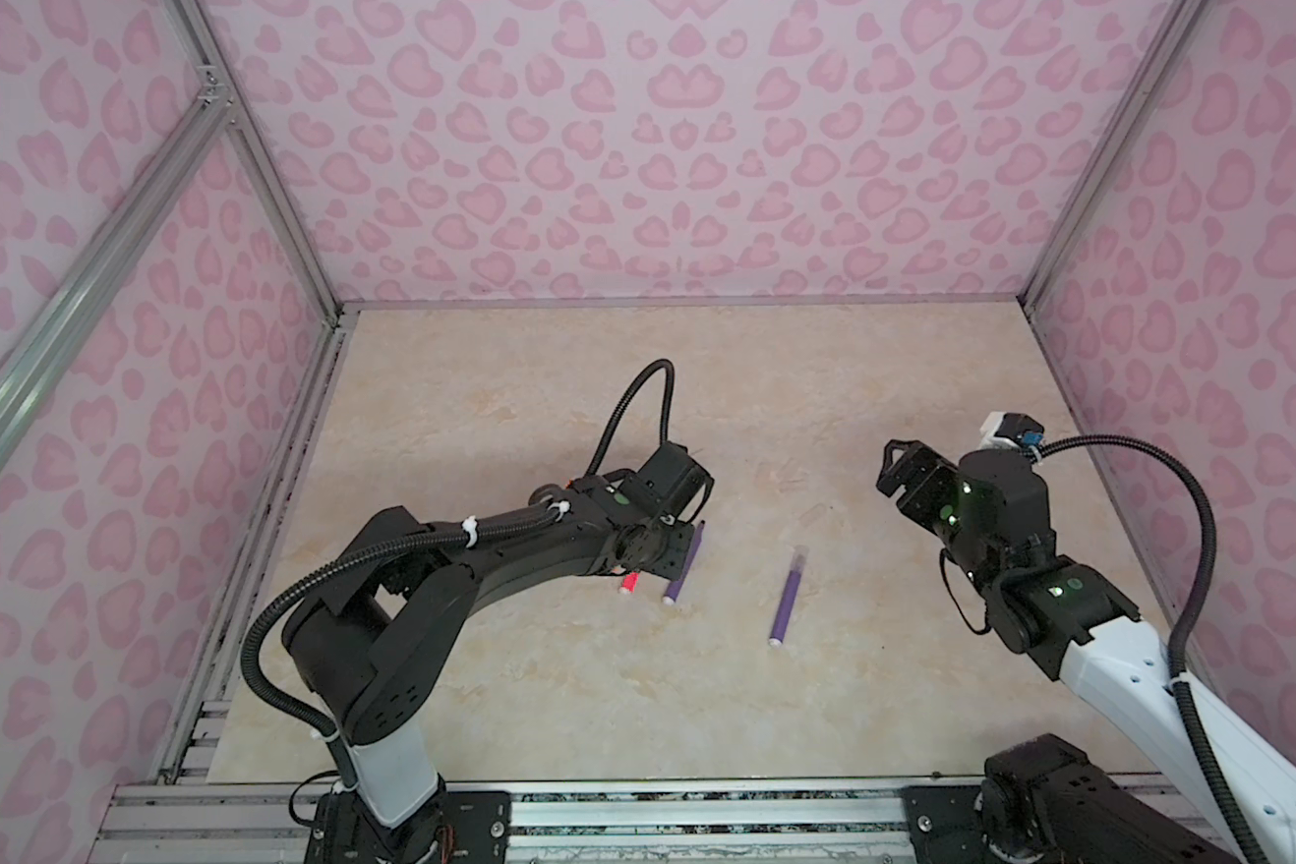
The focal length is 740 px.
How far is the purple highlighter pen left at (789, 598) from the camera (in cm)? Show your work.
Physical size ≈ 13.3 cm
Edges: (773, 647), (805, 549)
Apparent size = √((805 − 773)² + (647 − 549)²) = 103 px
Distance from the camera = focal length × physical size ÷ apparent size = 740 × 13.3 ÷ 103 = 95.6 cm
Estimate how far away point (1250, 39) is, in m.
0.830
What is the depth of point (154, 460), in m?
0.849
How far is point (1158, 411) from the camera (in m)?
0.989
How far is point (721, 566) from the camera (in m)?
0.939
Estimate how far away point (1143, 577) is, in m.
0.942
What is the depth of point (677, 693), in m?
0.841
